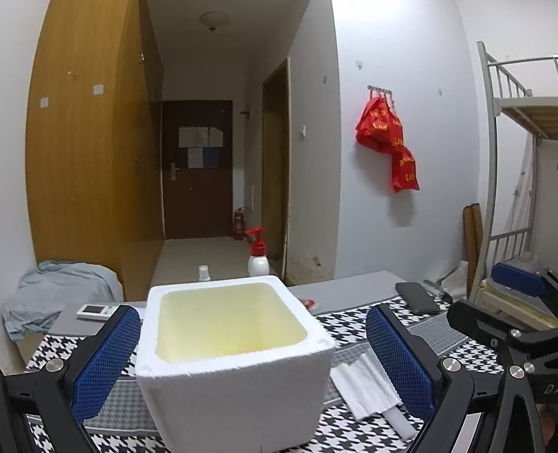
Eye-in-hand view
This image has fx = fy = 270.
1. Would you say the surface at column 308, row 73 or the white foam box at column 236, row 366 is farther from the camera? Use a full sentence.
Comparing the white foam box at column 236, row 366 and the surface at column 308, row 73, the more distant object is the surface at column 308, row 73.
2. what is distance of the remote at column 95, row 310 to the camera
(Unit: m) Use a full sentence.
Relative to the camera, the remote at column 95, row 310 sits at a depth of 0.490 m.
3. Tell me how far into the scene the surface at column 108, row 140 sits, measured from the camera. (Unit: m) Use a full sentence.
The camera sees the surface at column 108, row 140 at a depth of 1.192 m.
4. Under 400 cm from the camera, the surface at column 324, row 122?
yes
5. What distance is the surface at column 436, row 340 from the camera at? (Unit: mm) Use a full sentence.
Seen from the camera, the surface at column 436, row 340 lies at a depth of 452 mm.
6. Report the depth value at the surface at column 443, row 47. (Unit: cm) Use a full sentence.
The surface at column 443, row 47 is at a depth of 165.3 cm.
